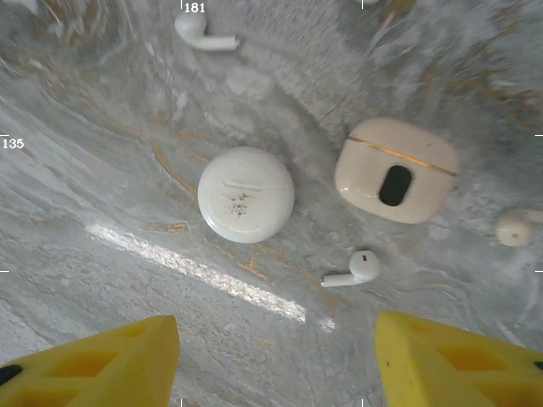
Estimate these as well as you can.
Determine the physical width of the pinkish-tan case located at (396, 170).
I'd put it at 5cm.
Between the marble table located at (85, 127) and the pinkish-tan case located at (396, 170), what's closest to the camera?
The pinkish-tan case is closest.
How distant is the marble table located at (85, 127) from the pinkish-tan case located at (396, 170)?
Approximately 17cm.
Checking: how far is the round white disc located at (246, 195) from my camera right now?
Looks like 16cm.
